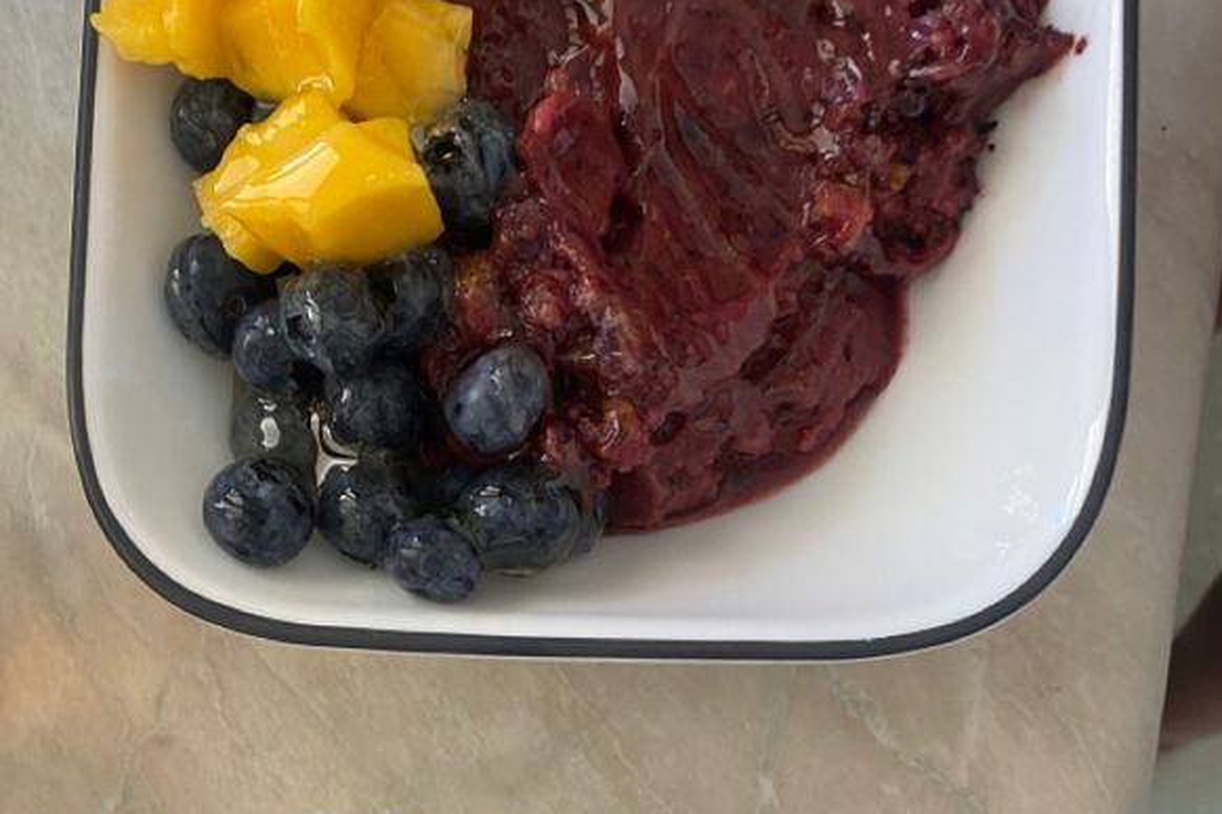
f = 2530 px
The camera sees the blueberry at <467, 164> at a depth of 36.6 centimeters.
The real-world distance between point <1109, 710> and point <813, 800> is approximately 4.9 centimeters.
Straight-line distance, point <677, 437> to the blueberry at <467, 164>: 5.1 centimeters.
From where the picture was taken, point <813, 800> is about 40.5 centimeters away.
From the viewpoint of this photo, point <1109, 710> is 40.2 centimeters away.
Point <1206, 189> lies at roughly 40.3 centimeters from the camera.
